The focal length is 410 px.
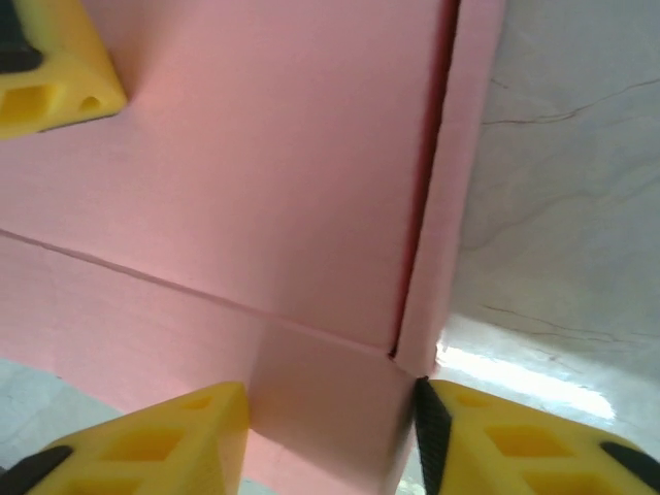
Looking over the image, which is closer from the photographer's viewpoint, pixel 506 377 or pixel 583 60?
pixel 583 60

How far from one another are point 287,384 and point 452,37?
82 millimetres

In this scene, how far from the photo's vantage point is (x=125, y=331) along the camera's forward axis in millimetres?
114

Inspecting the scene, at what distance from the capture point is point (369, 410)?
0.09m

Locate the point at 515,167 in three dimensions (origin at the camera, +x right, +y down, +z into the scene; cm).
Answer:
(4.6, -2.0, 9.8)

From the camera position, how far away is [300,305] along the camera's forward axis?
0.305 ft

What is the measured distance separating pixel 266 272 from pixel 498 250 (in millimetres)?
60

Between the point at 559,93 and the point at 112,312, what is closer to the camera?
the point at 559,93

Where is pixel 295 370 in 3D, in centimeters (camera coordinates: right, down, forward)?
(-0.7, 2.9, 9.5)

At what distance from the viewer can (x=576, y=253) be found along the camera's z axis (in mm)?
97

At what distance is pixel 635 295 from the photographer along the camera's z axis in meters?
0.09

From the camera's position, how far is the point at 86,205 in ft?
0.38

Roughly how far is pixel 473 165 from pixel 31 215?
0.13 metres

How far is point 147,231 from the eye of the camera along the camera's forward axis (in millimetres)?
104

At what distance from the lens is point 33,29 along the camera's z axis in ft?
0.19

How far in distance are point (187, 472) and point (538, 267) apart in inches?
3.54
